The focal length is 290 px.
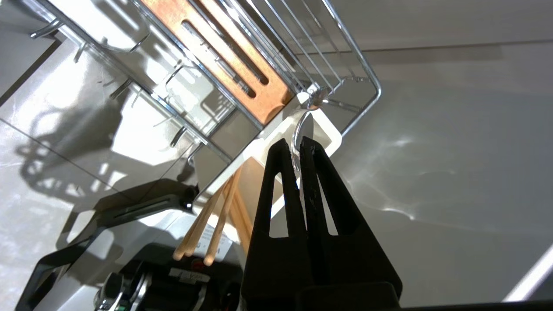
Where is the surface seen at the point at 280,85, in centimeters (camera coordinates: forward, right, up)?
(24.7, 0.3, 6.1)

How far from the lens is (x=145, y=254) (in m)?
0.614

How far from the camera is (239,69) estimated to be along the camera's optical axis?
235mm

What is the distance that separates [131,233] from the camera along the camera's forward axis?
59.8cm

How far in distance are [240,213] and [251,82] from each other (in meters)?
0.148

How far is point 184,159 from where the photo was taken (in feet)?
2.957

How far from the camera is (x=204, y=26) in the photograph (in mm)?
222

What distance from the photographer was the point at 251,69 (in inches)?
9.41

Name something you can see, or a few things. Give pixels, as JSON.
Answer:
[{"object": "spoon", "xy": [300, 129]}]

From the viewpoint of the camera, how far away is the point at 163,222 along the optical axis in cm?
61.6

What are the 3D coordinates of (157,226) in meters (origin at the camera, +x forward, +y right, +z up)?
(0.614, -0.258, -0.154)

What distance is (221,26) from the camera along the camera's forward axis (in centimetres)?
22.7
